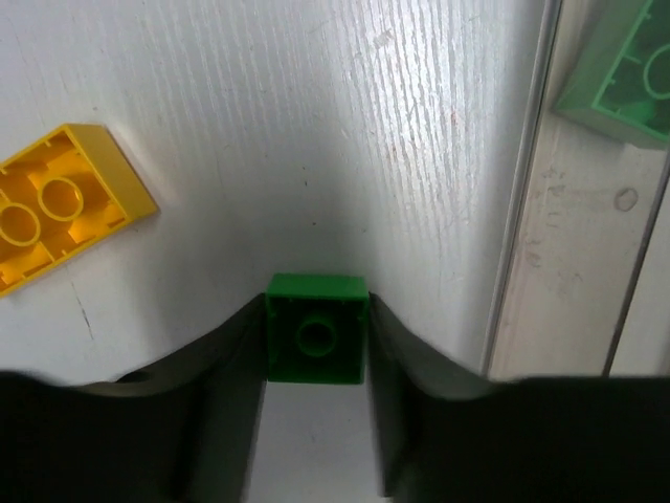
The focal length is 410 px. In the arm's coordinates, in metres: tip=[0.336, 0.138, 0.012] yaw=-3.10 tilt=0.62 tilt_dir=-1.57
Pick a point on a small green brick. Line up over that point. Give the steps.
Small green brick: at (315, 327)
Where the gripper would land: (318, 303)
Gap right in the picture ≈ -0.001 m
Gap up in the picture ≈ -0.001 m
Picture right, in the arm's axes = (cos(yaw), sin(yaw)) = (cos(-3.10), sin(-3.10)) = (-0.999, -0.042)
Picture up, in the arm's axes = (-sin(yaw), cos(yaw)) = (0.042, -0.999)
Move = gap right · picture right + gap up · picture up = -0.001 · (-0.999, -0.042) + (-0.001) · (0.042, -0.999) = (0.001, 0.001) m
New position = tip + move = (0.336, 0.138) + (0.001, 0.001) = (0.337, 0.139) m
Length of the move = √(0.001² + 0.001²) = 0.001 m
Lined up to begin with (within 0.02 m)? 0.001 < 0.02, so yes
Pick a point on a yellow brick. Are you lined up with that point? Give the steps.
Yellow brick: at (63, 204)
Where the gripper would land: (318, 303)
Gap right in the picture ≈ -0.076 m
Gap up in the picture ≈ 0.038 m
Picture right, in the arm's axes = (cos(yaw), sin(yaw)) = (cos(-3.10), sin(-3.10)) = (-0.999, -0.042)
Picture up, in the arm's axes = (-sin(yaw), cos(yaw)) = (0.042, -0.999)
Move = gap right · picture right + gap up · picture up = -0.076 · (-0.999, -0.042) + 0.038 · (0.042, -0.999) = (0.078, -0.035) m
New position = tip + move = (0.336, 0.138) + (0.078, -0.035) = (0.414, 0.103) m
Length of the move = √(0.078² + (-0.035)²) = 0.085 m
Lined up (within 0.02 m)? 0.085 ≥ 0.02, so no
